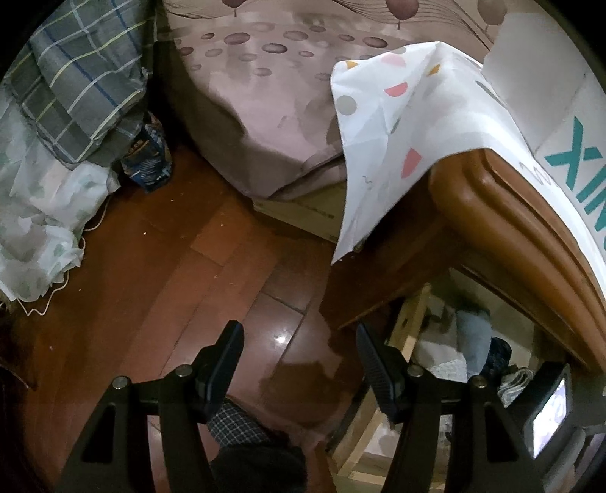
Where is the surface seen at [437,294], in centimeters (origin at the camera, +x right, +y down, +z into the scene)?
(18.2, 4.4, 27.0)

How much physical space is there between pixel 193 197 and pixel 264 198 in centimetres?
28.7

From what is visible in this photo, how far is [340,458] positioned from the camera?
15.2 cm

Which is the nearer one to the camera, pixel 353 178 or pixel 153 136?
pixel 353 178

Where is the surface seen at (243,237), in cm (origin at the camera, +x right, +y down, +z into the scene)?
(-14.4, -6.0, 58.0)

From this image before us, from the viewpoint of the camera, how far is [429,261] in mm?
146

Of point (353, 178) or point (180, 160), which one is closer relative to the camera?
point (353, 178)

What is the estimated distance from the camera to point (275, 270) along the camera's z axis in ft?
1.81

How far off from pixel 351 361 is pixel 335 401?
3.97 inches

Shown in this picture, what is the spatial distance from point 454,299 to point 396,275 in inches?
6.04

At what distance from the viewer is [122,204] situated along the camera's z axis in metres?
0.62

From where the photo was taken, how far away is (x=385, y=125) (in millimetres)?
270

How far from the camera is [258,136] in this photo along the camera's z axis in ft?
1.25

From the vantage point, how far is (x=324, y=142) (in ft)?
1.20

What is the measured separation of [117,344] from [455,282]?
0.74m

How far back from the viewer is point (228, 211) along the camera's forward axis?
60.9 cm

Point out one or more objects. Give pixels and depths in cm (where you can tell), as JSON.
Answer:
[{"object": "mauve spotted sheet", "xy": [265, 83], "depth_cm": 33.7}, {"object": "plaid blanket", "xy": [76, 83]}, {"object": "dark wooden floor", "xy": [171, 284], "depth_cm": 52.3}, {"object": "white patterned cloth", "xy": [398, 133]}]
